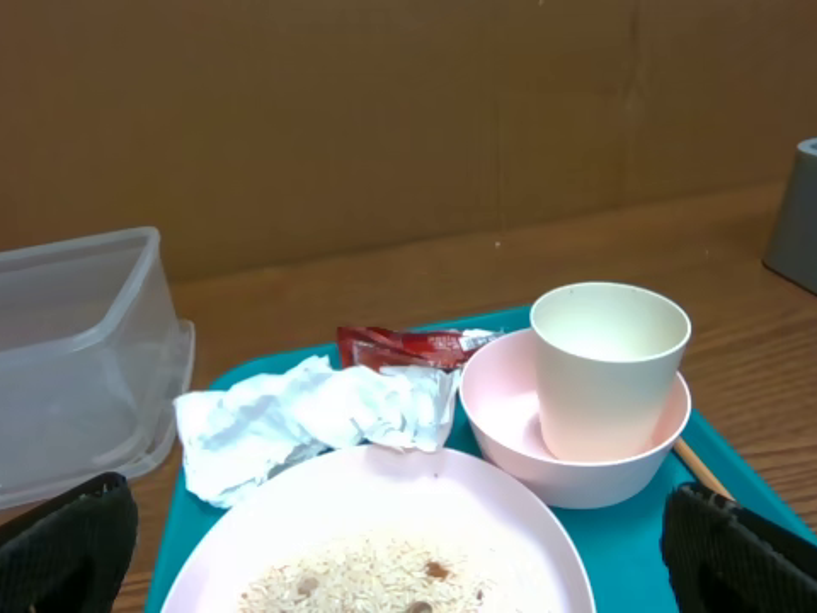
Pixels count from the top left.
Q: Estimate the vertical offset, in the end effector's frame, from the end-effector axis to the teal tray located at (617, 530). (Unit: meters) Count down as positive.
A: 0.148
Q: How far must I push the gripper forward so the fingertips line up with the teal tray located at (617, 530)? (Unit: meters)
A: 0.128
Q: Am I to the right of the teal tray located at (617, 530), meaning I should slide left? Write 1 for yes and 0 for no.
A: 0
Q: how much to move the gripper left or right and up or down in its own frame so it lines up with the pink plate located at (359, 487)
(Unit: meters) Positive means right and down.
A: [-0.022, 0.146]
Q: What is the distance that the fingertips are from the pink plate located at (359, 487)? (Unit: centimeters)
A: 21.4
